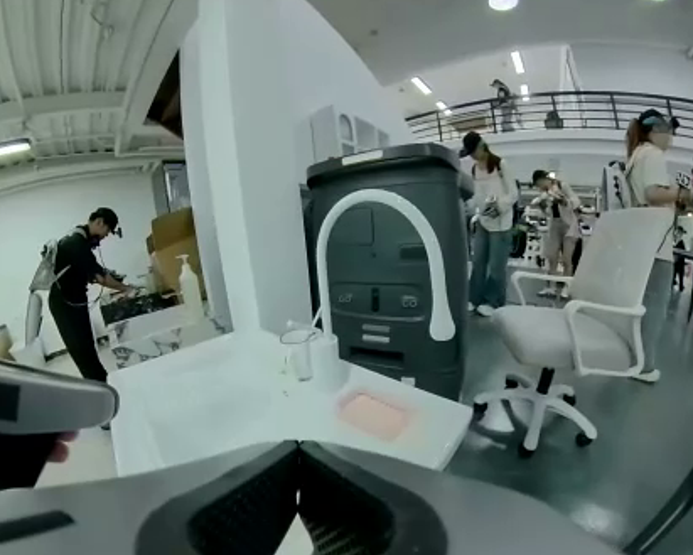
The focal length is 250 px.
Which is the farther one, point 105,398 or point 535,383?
point 535,383

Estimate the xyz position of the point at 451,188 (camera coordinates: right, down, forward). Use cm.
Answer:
(32.5, -28.0, 77.8)

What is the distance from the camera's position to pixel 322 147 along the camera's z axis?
2.129m

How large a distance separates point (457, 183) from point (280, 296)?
68.1cm

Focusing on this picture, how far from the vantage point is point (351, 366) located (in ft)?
1.684

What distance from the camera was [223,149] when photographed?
72.2 centimetres

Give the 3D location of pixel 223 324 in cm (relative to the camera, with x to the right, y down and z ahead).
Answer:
(-51.5, 19.0, 97.0)

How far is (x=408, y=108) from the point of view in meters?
5.480

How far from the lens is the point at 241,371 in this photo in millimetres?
597

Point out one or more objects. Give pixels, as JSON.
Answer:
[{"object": "white office chair", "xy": [590, 311]}]

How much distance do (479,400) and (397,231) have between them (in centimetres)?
80.9

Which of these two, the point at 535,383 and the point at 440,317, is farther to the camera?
the point at 535,383

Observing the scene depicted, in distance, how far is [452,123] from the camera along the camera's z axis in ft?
17.203

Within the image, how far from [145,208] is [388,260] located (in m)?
4.108

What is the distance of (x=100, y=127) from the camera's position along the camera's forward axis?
6.805 ft

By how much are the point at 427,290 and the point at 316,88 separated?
7.206 ft

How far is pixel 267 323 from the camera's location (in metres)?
0.799

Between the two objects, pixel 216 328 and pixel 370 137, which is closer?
pixel 216 328
